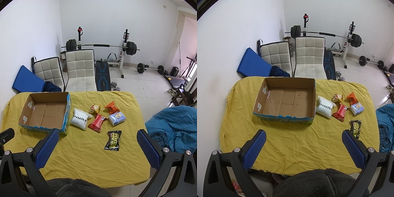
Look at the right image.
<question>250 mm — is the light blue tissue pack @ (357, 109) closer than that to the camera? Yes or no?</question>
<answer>No</answer>
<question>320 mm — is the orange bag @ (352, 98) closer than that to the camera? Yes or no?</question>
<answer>No</answer>
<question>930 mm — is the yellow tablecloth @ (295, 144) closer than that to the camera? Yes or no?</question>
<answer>Yes</answer>
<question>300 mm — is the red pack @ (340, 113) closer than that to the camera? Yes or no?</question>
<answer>No</answer>
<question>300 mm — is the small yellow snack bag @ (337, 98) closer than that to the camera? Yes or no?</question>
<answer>No</answer>
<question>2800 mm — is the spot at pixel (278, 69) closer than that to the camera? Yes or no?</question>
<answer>Yes</answer>
